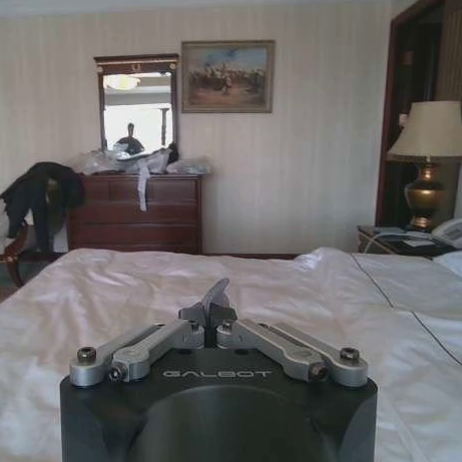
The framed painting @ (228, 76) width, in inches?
Around 31.8 in across.

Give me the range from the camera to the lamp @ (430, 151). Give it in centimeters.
Approximately 208.7 cm.

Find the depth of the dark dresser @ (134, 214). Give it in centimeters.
Depth: 330.6 cm.

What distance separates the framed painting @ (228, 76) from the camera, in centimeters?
Close to 348.4 cm.

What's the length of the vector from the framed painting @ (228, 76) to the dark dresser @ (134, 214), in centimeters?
Straight line: 149.2 cm.

